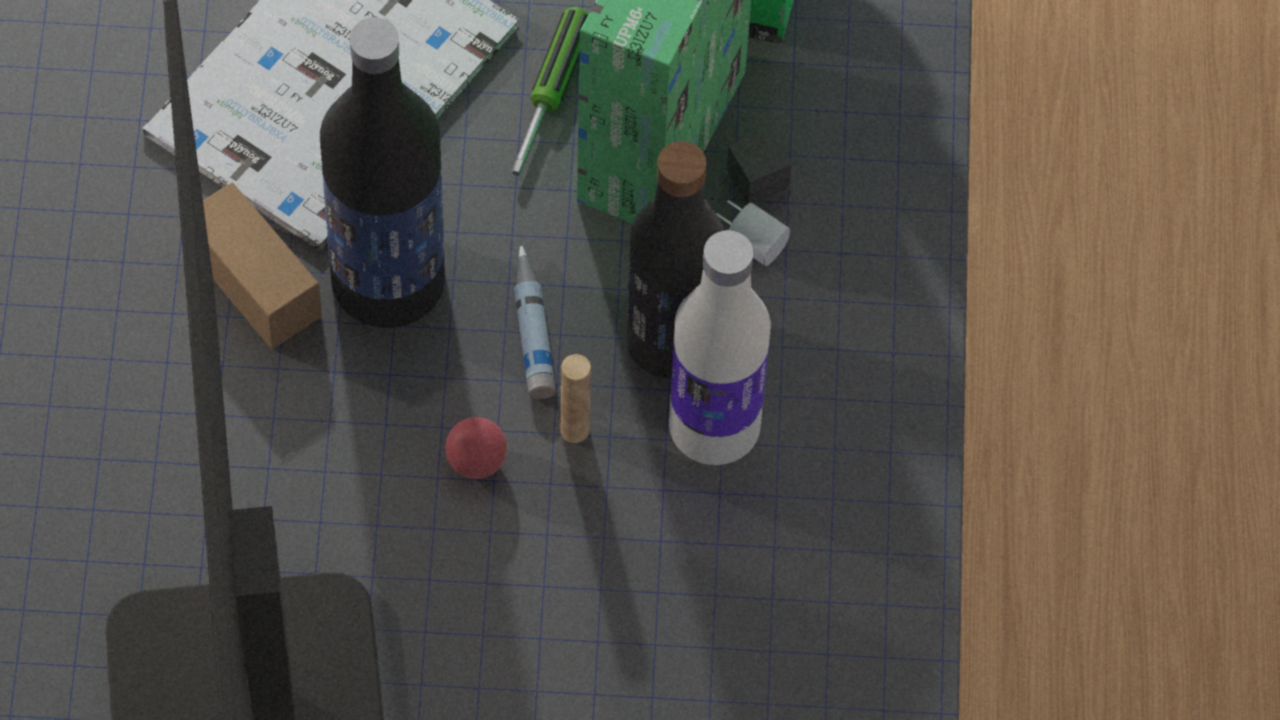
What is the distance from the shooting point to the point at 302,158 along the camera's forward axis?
3.005 m

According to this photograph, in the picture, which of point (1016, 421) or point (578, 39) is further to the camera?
point (1016, 421)

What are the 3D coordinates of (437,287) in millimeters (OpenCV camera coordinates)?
(-134, -48, 2950)

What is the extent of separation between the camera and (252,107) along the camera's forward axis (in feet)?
9.917

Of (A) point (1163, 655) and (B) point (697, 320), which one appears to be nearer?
(B) point (697, 320)

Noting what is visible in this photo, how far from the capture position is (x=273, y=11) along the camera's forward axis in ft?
10.036

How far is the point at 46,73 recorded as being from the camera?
304.3 cm

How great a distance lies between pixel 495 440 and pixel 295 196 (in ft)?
0.785

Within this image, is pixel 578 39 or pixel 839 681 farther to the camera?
pixel 578 39

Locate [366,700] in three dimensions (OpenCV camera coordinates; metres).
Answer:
(-0.173, 0.215, 2.821)

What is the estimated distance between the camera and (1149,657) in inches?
143.84

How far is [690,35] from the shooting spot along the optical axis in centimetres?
282.8

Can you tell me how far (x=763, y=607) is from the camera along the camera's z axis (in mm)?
2868

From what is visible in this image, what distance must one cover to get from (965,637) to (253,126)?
91.6 centimetres

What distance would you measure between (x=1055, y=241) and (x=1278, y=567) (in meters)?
0.352

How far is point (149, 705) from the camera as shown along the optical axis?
110.87 inches

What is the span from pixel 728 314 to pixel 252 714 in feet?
1.293

